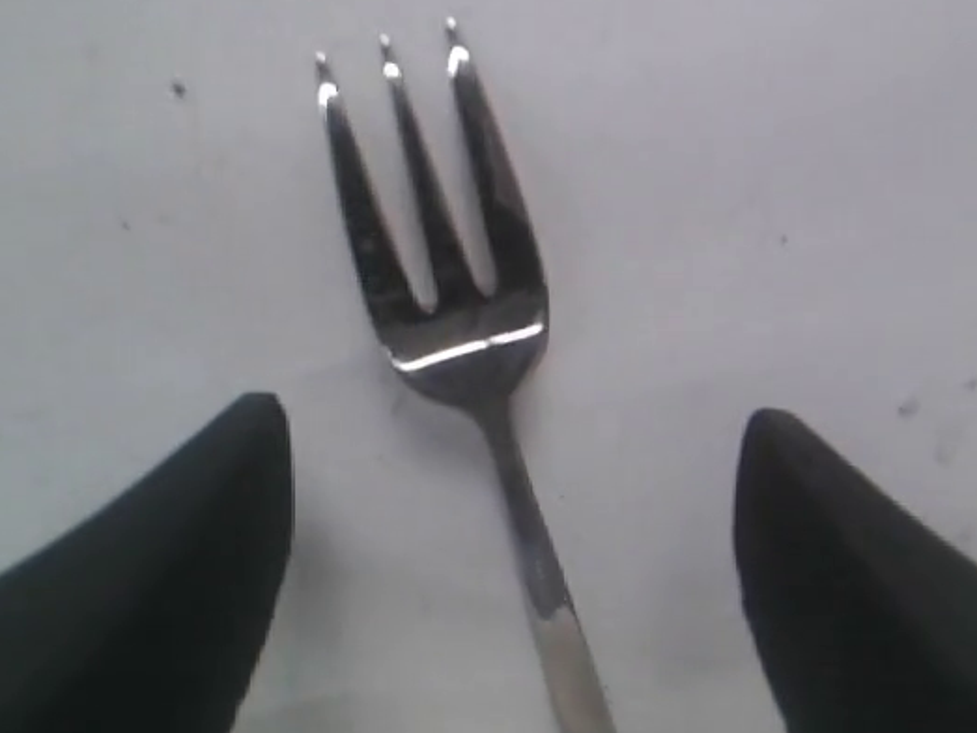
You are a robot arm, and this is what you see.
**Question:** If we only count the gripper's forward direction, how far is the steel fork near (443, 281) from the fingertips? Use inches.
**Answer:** 0.9 in

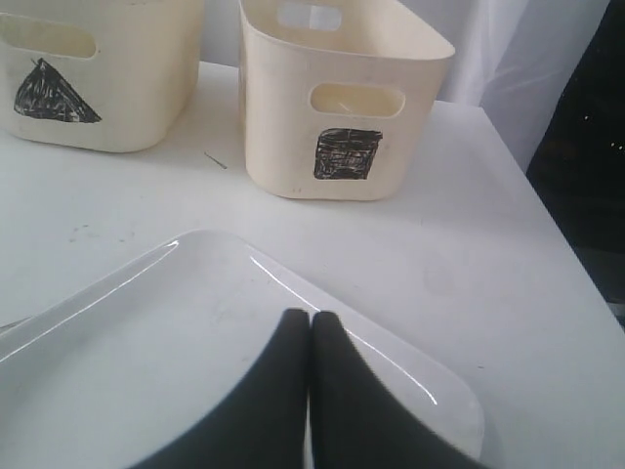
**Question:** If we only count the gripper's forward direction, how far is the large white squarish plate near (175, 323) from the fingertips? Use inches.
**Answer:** 6.2 in

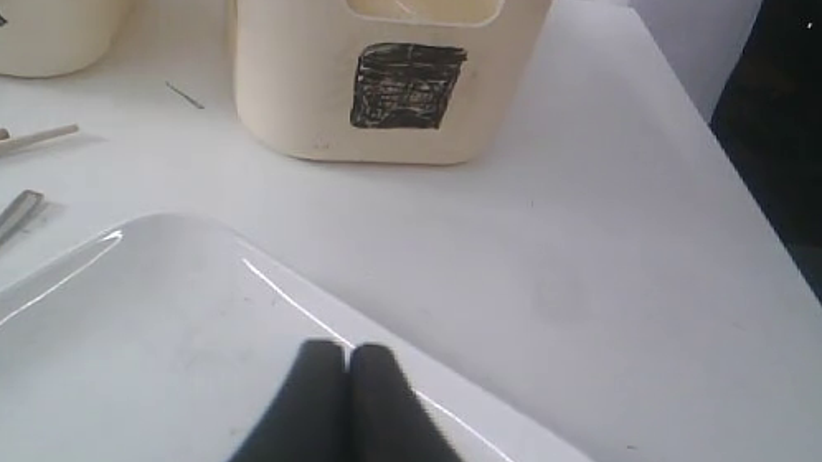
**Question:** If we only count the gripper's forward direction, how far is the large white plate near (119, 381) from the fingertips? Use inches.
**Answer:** 6.0 in

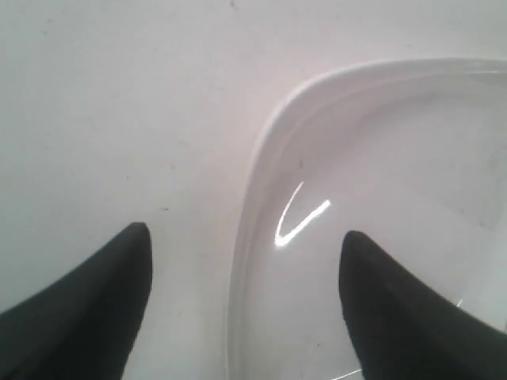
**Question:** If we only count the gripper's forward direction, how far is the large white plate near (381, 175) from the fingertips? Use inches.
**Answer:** 4.1 in

